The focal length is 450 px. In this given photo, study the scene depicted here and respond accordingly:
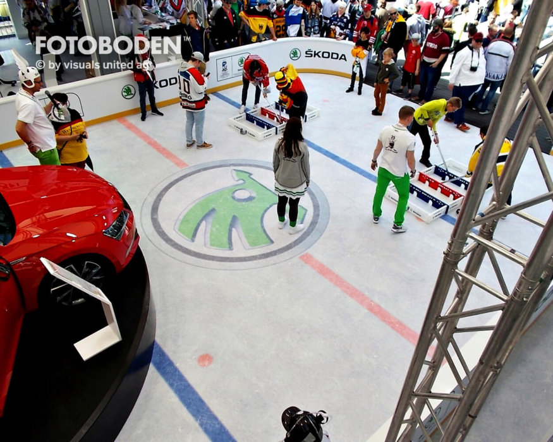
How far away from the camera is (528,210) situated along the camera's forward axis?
7059 millimetres

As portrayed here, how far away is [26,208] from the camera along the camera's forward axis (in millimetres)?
4312

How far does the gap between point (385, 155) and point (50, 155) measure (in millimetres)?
4273

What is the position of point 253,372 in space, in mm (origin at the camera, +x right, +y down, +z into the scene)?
(-223, 1485, 4445)

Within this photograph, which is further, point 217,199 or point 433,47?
point 433,47

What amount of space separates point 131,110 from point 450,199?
21.8ft

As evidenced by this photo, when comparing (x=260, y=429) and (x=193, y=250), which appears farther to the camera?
(x=193, y=250)

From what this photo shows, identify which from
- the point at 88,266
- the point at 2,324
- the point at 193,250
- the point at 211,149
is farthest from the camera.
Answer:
the point at 211,149

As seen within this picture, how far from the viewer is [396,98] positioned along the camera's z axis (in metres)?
10.8

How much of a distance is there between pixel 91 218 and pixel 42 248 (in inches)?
21.3

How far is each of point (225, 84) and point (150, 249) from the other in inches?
249

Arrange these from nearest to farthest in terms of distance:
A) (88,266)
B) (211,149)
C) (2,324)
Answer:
1. (2,324)
2. (88,266)
3. (211,149)

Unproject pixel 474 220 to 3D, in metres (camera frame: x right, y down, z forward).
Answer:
(1.04, 0.00, 2.38)

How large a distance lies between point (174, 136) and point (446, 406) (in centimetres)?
683

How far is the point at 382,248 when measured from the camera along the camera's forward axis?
610 centimetres

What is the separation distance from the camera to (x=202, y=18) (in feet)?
38.0

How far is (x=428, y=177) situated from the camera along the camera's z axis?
7.30m

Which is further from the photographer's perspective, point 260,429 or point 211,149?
point 211,149

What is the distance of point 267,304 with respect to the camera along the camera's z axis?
5.19 metres

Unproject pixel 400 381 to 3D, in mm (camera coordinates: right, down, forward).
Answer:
(1210, 1565, 4426)

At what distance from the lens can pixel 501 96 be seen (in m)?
2.05

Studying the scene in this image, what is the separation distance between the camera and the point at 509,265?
5.89 metres

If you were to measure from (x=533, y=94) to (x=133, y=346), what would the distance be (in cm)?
366
